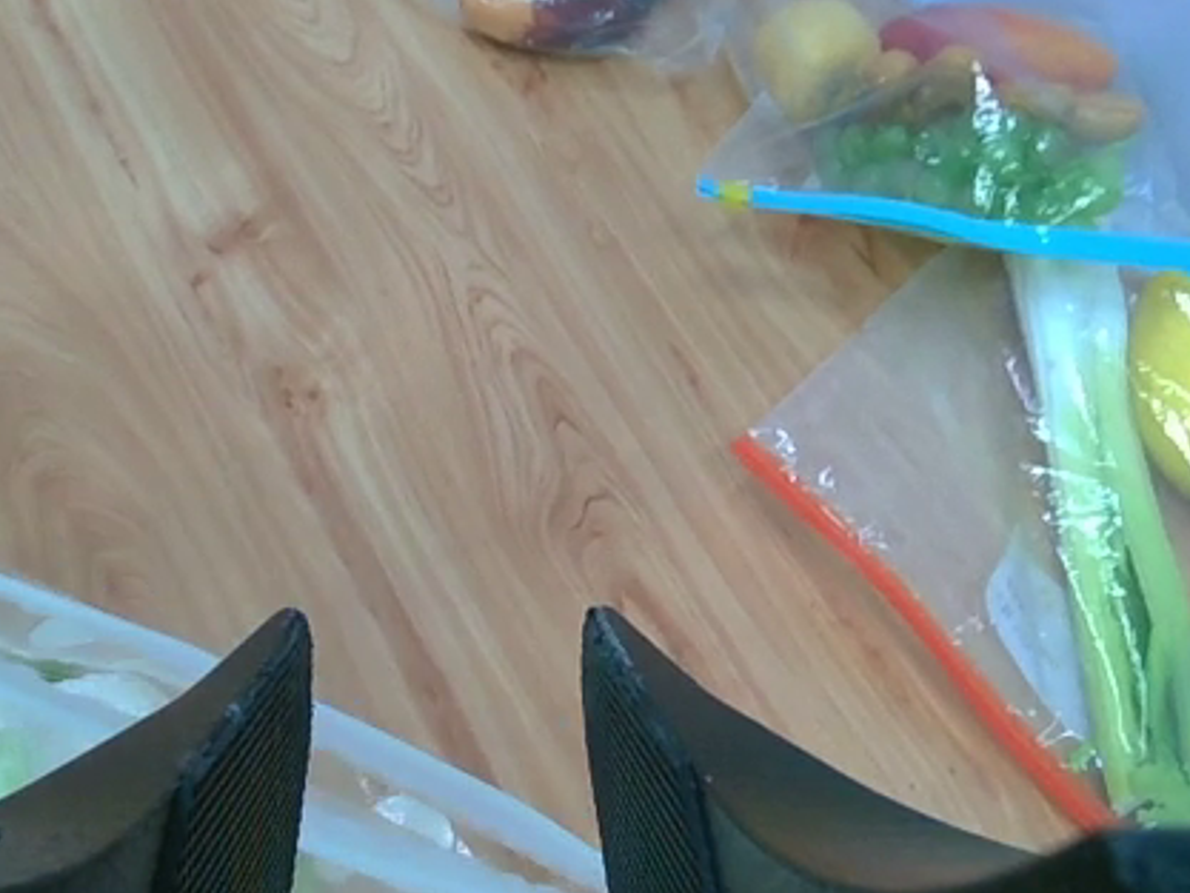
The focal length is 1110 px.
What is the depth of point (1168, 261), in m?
0.48
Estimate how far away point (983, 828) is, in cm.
43.8
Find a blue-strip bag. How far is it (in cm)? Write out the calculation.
Position in the image: (985, 126)
Endpoints: (743, 83), (1162, 157)
Size in the image = sqrt((1162 - 743)^2 + (157 - 83)^2) = 425 px
Real size: about 19.2 cm
Depth = focal length * real size / size in the image = 1110 * 19.2 / 425 = 50.1 cm
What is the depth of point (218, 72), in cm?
55.2
